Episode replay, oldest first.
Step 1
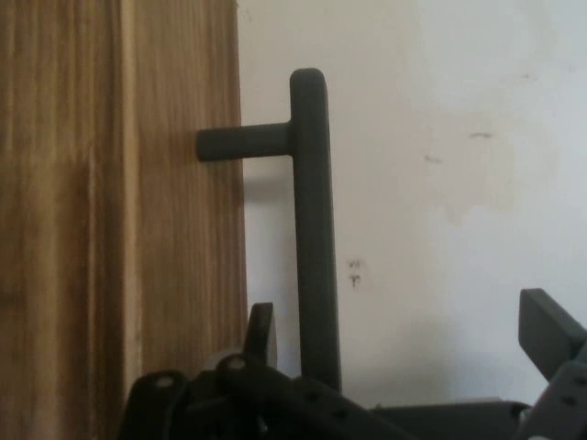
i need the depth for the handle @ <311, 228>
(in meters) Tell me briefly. It's 0.22 m away.
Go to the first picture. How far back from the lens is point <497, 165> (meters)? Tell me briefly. 0.27 m or so.
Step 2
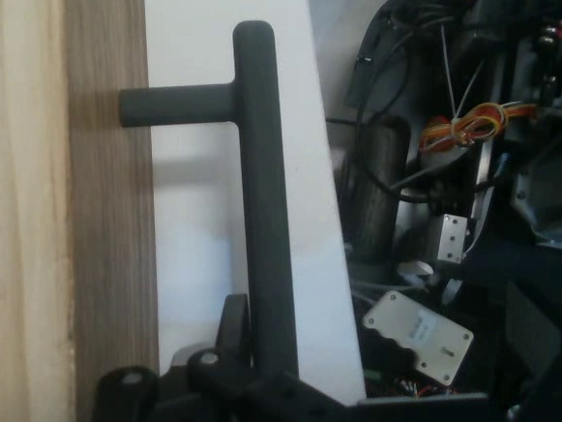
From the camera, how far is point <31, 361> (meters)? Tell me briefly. 0.11 m from the camera.
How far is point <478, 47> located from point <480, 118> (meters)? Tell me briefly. roughly 0.08 m
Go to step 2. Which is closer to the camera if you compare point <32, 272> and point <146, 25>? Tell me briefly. Should be point <32, 272>.
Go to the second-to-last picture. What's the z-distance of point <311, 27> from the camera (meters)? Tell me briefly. It's 0.29 m away.
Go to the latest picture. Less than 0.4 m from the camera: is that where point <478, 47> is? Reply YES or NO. NO
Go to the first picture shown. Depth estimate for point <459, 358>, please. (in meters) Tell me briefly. It's roughly 0.27 m from the lens.
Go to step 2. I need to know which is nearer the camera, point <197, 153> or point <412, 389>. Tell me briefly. The nearer one is point <197, 153>.
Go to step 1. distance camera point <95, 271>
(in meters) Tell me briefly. It's roughly 0.17 m from the lens.
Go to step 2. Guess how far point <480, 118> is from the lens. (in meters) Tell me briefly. I'd say 0.51 m.
